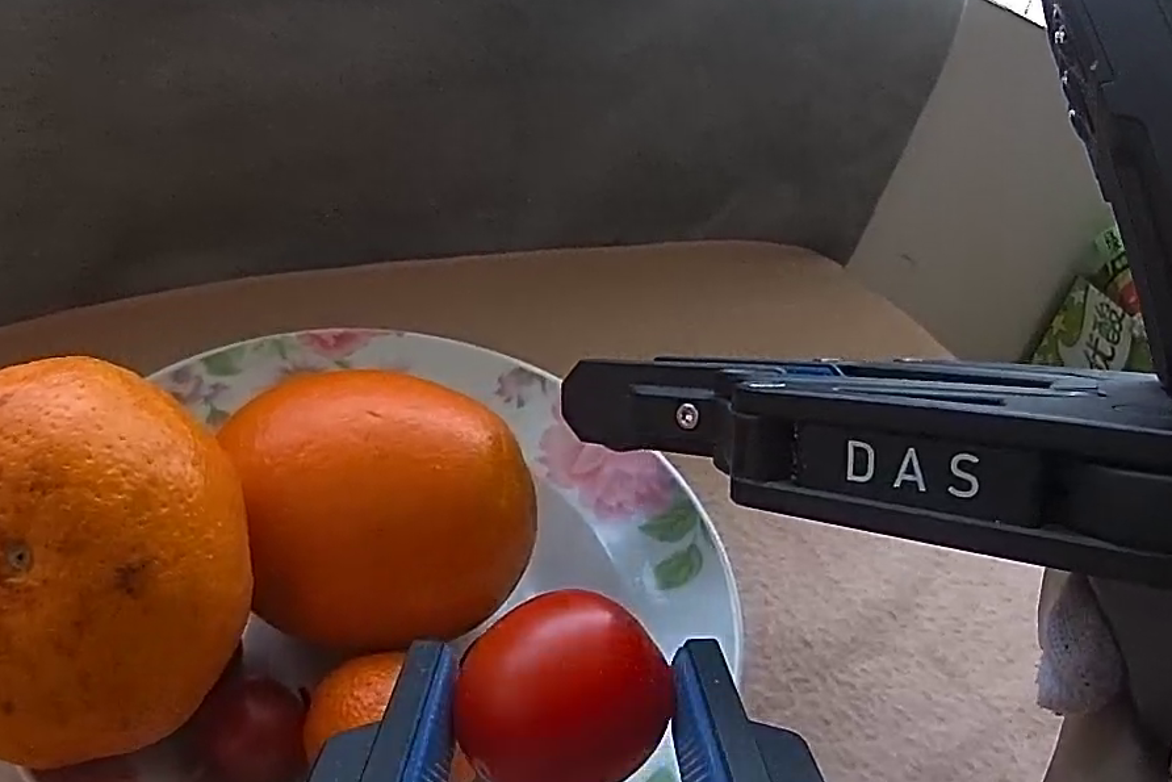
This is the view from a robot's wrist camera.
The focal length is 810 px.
Because of the rough large orange at pixel (x=66, y=521), which side of the frame is the risky lane, left or right?
left

For a viewer looking at a mirror reflection of this photo, which item sits on the left-hand side, the rough large orange at pixel (x=66, y=521) or the red tomato at pixel (x=563, y=693)?
the red tomato

Going from the bottom of the image toward the top, which do you get to later: the rough large orange at pixel (x=66, y=521) or the red tomato at pixel (x=563, y=693)?
the rough large orange

